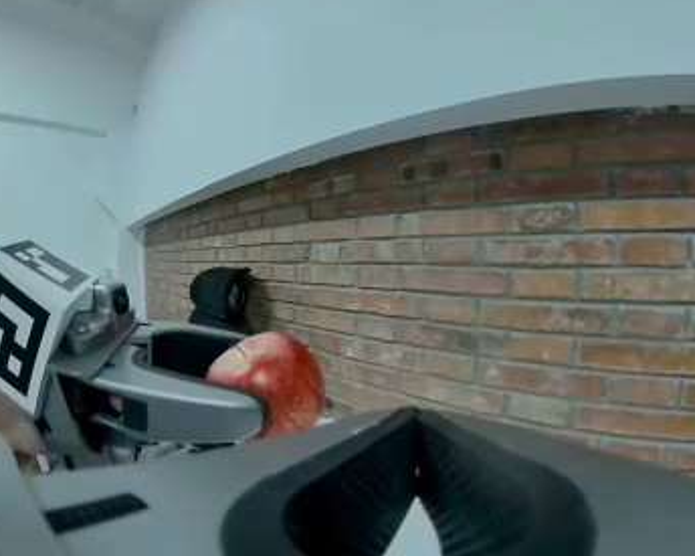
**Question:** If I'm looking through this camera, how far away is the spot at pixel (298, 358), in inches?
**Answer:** Close to 8.0 in.

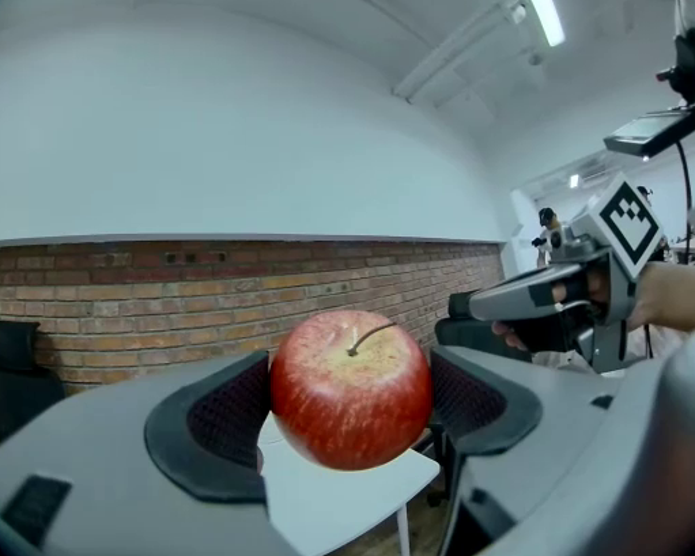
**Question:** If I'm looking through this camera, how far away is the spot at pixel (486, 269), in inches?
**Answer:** Close to 78.9 in.

